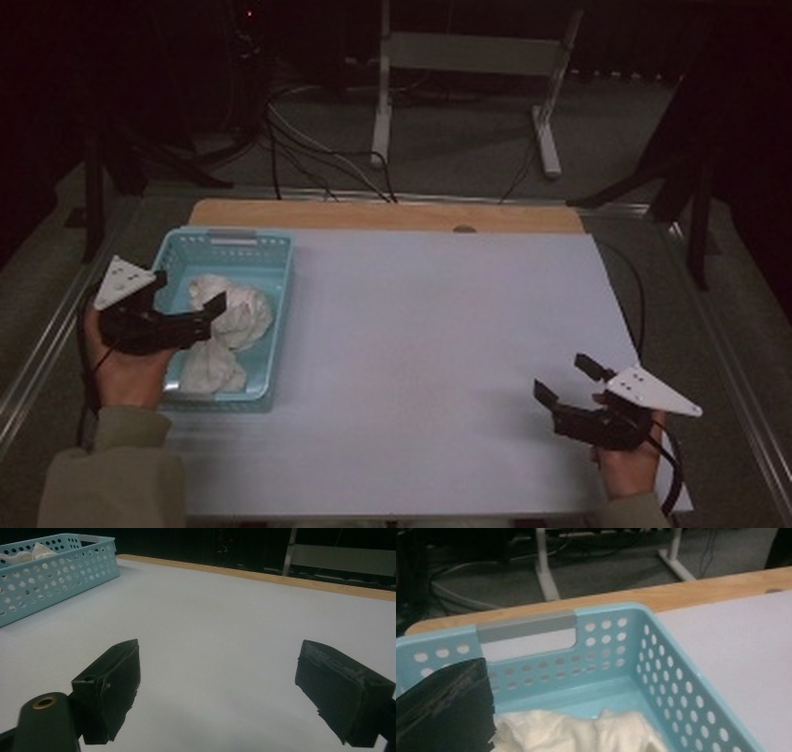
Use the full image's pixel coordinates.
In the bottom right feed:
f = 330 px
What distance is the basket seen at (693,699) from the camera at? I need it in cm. 23.4 cm, roughly.
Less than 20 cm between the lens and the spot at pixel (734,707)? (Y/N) N
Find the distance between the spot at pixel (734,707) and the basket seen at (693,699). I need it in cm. That's roughly 10.5 cm.
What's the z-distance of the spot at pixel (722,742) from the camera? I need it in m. About 0.207 m from the camera.
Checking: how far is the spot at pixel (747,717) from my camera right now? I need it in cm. The depth is 30.2 cm.
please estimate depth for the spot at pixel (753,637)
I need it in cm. About 40.4 cm from the camera.
